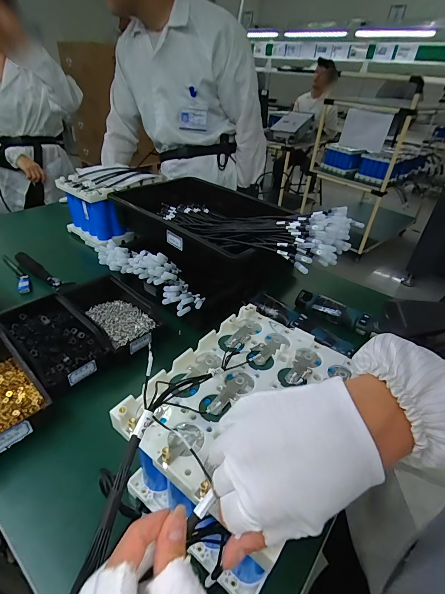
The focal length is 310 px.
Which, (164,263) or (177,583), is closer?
(177,583)

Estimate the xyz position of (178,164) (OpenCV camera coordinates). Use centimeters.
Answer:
(-15.4, -46.2, 107.9)

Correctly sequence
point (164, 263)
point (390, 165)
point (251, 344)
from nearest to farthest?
point (251, 344), point (164, 263), point (390, 165)

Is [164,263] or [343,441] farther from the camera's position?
[164,263]

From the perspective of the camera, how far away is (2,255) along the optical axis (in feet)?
2.587

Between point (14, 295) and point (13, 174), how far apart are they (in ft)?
2.800

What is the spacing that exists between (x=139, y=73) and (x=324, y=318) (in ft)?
3.147

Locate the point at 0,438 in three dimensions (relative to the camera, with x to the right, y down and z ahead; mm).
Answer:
(-270, 172, 377)

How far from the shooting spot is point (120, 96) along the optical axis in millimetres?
1090

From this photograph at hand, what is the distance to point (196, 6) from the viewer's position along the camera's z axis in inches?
33.42

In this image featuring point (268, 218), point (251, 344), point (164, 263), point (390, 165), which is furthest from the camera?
point (390, 165)

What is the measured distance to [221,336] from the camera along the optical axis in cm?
39.4

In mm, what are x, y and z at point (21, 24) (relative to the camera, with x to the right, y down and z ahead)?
(-656, -887, 1011)

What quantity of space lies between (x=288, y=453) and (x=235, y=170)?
1.055 m

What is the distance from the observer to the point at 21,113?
1174 millimetres

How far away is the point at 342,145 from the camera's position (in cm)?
234.8

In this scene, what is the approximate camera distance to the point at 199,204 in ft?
3.025

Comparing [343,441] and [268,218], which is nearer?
[343,441]

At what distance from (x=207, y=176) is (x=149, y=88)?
320 millimetres

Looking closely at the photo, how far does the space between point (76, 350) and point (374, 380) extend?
1.435ft

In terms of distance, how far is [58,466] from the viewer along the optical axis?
39.8 centimetres

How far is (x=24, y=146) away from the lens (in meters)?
1.199

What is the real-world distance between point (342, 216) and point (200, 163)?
633 mm
